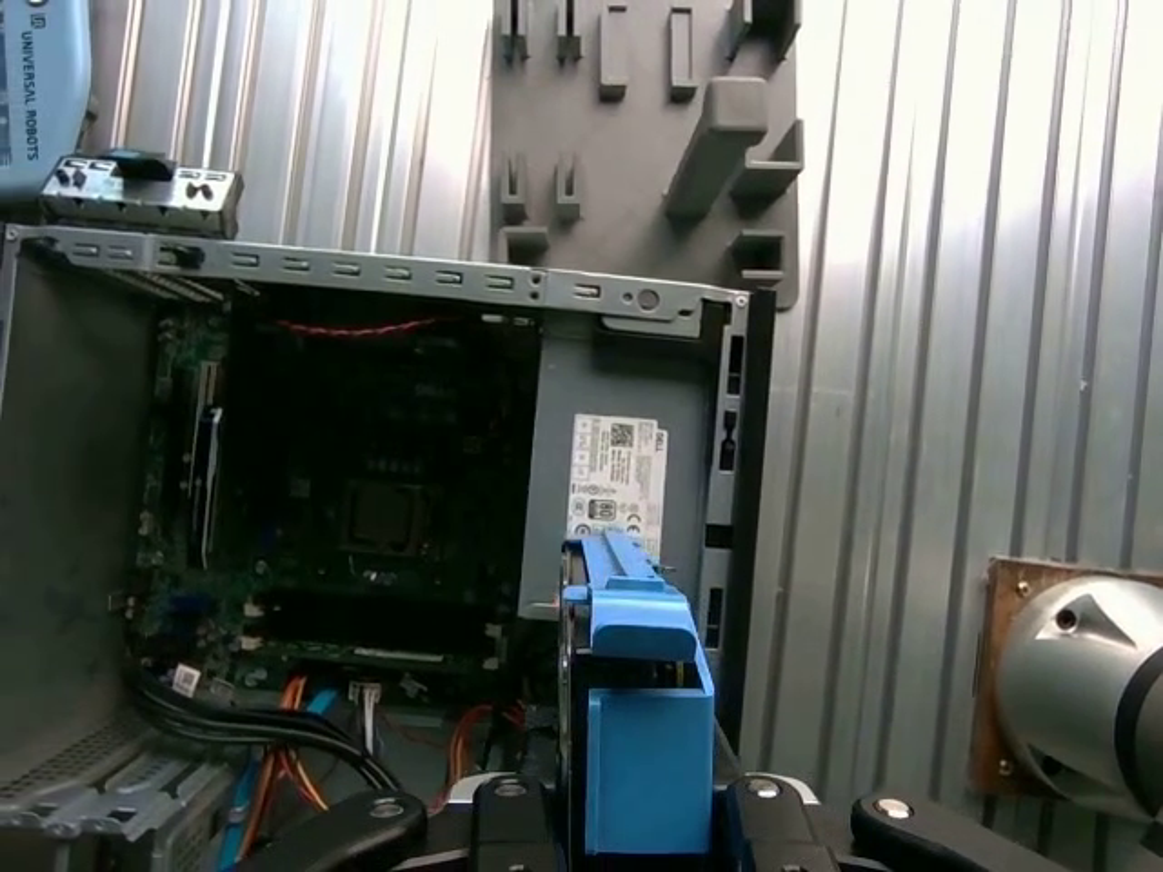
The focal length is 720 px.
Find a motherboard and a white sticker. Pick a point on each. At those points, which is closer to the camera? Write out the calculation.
Motherboard: pixel (333, 516), depth ≈ 45.7 cm
White sticker: pixel (620, 453), depth ≈ 32.4 cm
Comparison: 32.4 < 45.7
Answer: white sticker
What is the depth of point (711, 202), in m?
0.466
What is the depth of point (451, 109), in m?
0.485
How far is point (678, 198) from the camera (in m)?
0.459
